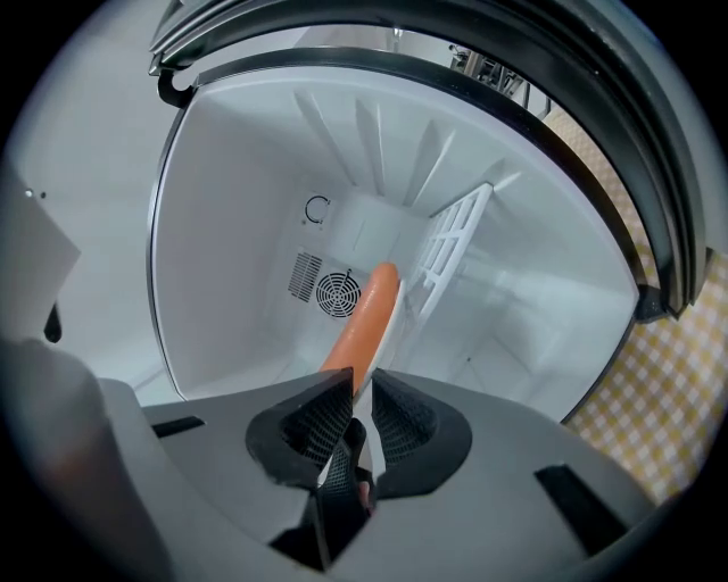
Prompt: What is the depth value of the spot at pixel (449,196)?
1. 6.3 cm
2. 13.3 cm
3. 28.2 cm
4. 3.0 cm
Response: 2. 13.3 cm

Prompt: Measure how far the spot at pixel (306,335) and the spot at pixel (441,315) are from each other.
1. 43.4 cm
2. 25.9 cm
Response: 2. 25.9 cm

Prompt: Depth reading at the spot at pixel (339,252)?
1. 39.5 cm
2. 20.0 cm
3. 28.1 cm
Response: 3. 28.1 cm

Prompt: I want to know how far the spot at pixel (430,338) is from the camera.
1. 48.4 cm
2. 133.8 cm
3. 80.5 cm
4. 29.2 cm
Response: 4. 29.2 cm

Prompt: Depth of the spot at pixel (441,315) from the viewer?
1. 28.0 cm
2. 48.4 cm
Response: 1. 28.0 cm

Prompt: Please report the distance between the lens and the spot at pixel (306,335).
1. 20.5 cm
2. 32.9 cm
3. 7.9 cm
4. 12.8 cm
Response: 2. 32.9 cm

